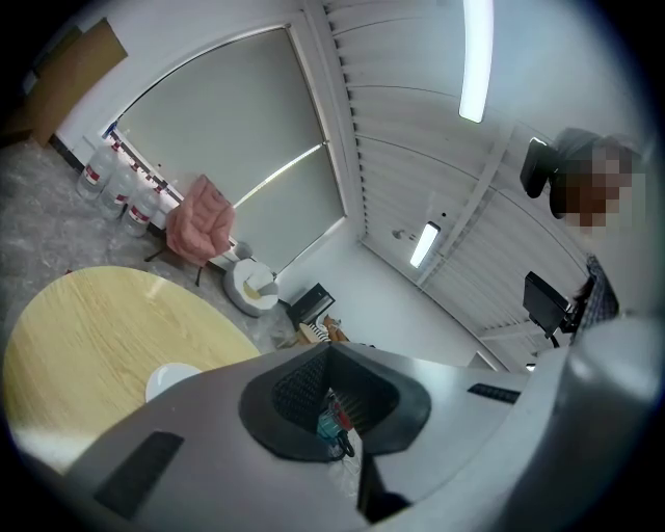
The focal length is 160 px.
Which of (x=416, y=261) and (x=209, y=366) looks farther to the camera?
(x=416, y=261)

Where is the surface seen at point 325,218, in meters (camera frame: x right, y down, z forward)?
(-0.069, -0.939, 3.007)

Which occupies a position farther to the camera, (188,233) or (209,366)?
(188,233)

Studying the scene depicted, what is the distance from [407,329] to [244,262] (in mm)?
3176

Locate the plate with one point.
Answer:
[171,376]

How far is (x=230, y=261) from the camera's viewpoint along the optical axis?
77.85 inches

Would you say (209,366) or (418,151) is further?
(418,151)

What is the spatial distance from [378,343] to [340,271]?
1.781m

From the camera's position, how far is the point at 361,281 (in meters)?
3.489

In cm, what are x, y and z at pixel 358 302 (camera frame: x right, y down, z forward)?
(63.9, 78.8, 328.4)

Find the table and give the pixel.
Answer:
(94, 321)

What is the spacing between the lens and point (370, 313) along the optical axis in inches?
123.88

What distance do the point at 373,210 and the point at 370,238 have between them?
1.007 m

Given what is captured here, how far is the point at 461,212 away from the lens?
148.4 centimetres

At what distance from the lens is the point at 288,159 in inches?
71.88

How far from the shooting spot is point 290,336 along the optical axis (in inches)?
96.00

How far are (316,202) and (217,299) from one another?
6.941 ft

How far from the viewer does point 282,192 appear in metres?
2.098

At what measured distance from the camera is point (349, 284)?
3501 millimetres
